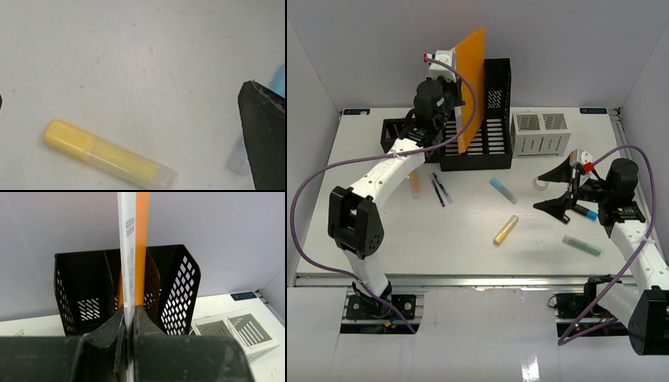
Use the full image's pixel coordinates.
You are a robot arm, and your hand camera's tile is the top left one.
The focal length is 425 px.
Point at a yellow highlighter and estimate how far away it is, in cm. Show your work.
Location: (109, 157)
Opposite edges: (46, 129), (172, 185)
Size in pixels = sqrt((172 - 46)^2 + (185 - 129)^2) = 138 px
True size: about 11.7 cm
Depth = focal length * true size / size in pixels = 425 * 11.7 / 138 = 36.0 cm
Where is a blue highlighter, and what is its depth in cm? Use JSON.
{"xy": [282, 81], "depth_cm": 38.8}
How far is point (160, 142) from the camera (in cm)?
37.4
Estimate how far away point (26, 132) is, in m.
0.384
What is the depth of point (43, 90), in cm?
40.9
